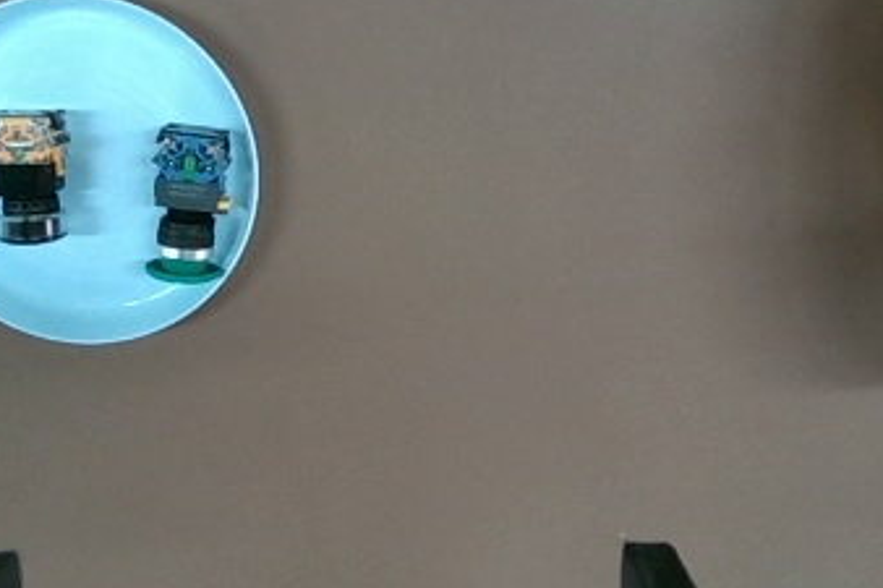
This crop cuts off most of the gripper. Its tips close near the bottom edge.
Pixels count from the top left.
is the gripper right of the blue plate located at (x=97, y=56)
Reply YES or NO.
YES.
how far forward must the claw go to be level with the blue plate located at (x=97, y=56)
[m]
0.364 m.
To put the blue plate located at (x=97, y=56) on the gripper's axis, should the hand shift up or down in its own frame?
Up.
